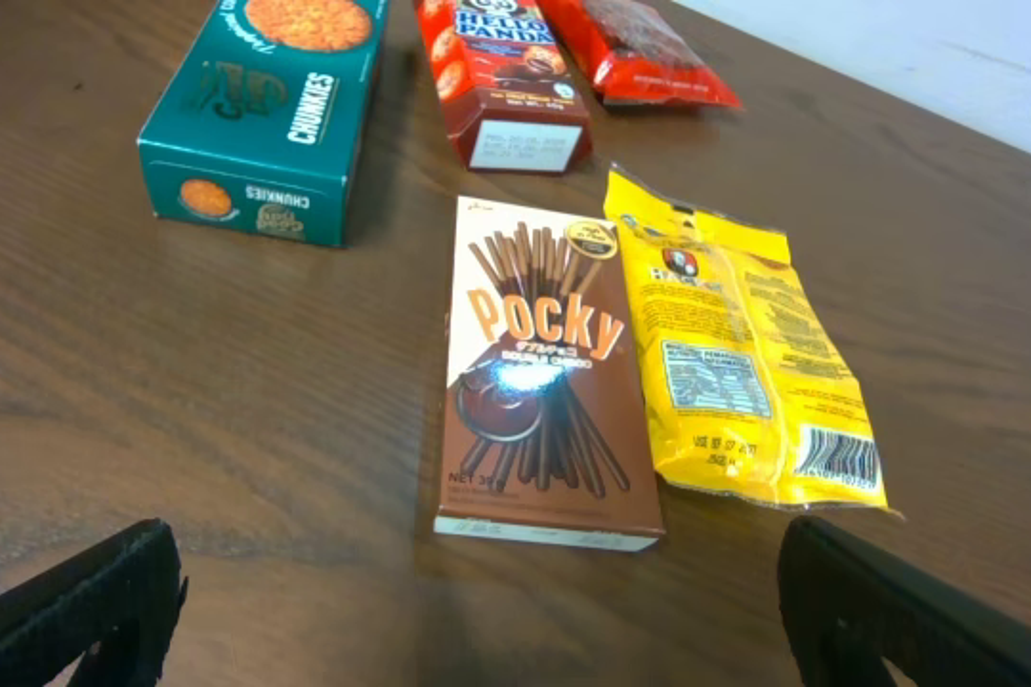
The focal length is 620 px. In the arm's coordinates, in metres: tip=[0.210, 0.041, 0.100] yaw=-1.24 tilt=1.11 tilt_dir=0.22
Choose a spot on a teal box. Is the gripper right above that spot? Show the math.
Teal box: pixel (264, 105)
Where the gripper would land: below the picture
Offset right in the picture ≈ -0.075 m
Offset up in the picture ≈ 0.201 m
Picture right, in the arm's axes = (cos(yaw), sin(yaw)) = (cos(-1.24), sin(-1.24)) = (0.325, -0.946)
Picture up, in the arm's axes = (-sin(yaw), cos(yaw)) = (0.946, 0.325)
Move = offset right × picture right + offset up × picture up = -0.075 × (0.325, -0.946) + 0.201 × (0.946, 0.325) = (0.166, 0.136) m
Goal = tip + move = (0.210, 0.041) + (0.166, 0.136) = (0.376, 0.177) m
Distance to move = √(0.166² + 0.136²) = 0.215 m
Lined up (within 0.02 m)? 0.215 ≥ 0.02, so no
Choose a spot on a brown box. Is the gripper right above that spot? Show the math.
Brown box: pixel (545, 382)
Where the gripper would land: below the picture
Offset right in the picture ≈ 0.046 m
Offset up in the picture ≈ 0.098 m
Picture right, in the arm's axes = (cos(yaw), sin(yaw)) = (cos(-1.24), sin(-1.24)) = (0.325, -0.946)
Picture up, in the arm's axes = (-sin(yaw), cos(yaw)) = (0.946, 0.325)
Move = offset right × picture right + offset up × picture up = 0.046 × (0.325, -0.946) + 0.098 × (0.946, 0.325) = (0.108, -0.012) m
Goal = tip + move = (0.210, 0.041) + (0.108, -0.012) = (0.318, 0.029) m
Distance to move = √(0.108² + (-0.012)²) = 0.109 m
Lined up (within 0.02 m)? 0.109 ≥ 0.02, so no
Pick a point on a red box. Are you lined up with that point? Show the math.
Red box: pixel (506, 77)
Where the gripper would land: below the picture
Offset right in the picture ≈ 0.031 m
Offset up in the picture ≈ 0.264 m
Picture right, in the arm's axes = (cos(yaw), sin(yaw)) = (cos(-1.24), sin(-1.24)) = (0.325, -0.946)
Picture up, in the arm's axes = (-sin(yaw), cos(yaw)) = (0.946, 0.325)
Move = offset right × picture right + offset up × picture up = 0.031 × (0.325, -0.946) + 0.264 × (0.946, 0.325) = (0.260, 0.056) m
Goal = tip + move = (0.210, 0.041) + (0.260, 0.056) = (0.470, 0.097) m
Distance to move = √(0.260² + 0.056²) = 0.266 m
Lined up (within 0.02 m)? 0.266 ≥ 0.02, so no
